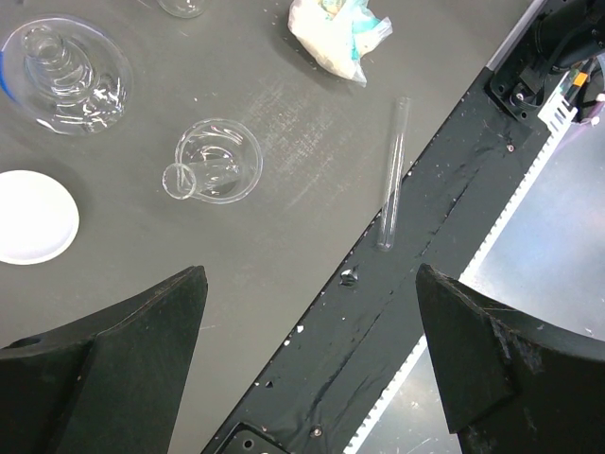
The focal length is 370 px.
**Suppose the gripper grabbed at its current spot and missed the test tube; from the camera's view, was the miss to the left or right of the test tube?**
left

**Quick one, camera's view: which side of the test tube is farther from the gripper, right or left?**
right

